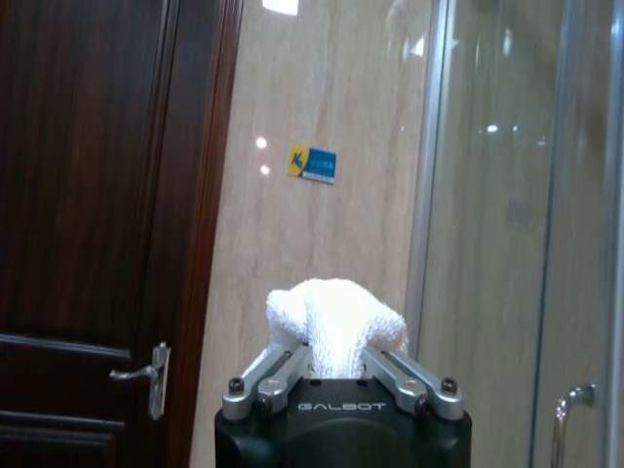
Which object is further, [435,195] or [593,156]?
[435,195]

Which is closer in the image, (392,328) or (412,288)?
(392,328)

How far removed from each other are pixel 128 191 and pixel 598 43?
1.00 meters

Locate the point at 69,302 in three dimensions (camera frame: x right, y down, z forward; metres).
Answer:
(-0.645, 0.124, 0.812)

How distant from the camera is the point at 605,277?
42.6cm

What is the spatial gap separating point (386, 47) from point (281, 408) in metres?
0.88

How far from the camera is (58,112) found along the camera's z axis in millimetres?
826

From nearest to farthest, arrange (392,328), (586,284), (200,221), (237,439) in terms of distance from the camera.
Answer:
(237,439), (392,328), (586,284), (200,221)

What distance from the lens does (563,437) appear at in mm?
415

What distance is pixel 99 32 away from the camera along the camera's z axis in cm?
84.8

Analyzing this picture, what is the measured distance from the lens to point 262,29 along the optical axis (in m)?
0.81

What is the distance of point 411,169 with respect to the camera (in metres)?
0.86

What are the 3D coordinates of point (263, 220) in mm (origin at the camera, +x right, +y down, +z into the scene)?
(-135, -35, 797)

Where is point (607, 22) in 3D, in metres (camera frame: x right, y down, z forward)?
(0.418, -0.233, 0.456)

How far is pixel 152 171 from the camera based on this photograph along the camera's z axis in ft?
2.80

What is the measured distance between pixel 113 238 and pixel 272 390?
88.0cm

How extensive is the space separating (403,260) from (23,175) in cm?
100.4

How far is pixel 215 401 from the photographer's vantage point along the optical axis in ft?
2.51

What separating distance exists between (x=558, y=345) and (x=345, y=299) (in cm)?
43.6

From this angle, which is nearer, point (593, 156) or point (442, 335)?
point (593, 156)

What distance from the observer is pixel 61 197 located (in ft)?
2.69

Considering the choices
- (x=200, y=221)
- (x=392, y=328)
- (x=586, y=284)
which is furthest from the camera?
(x=200, y=221)

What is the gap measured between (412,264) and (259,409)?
759 millimetres
